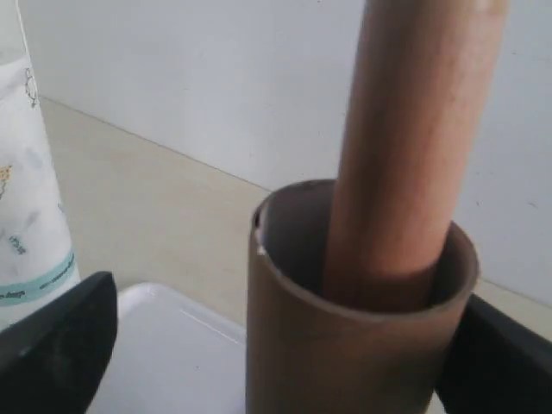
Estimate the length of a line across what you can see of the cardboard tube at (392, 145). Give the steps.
True span ≈ 2.3 cm
Opposite edges: (345, 136), (466, 161)
Span in the image = sqrt((466 - 345)^2 + (161 - 136)^2) = 124 px
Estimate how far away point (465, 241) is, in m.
0.09
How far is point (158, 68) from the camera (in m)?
0.69
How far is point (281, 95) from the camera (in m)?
0.56
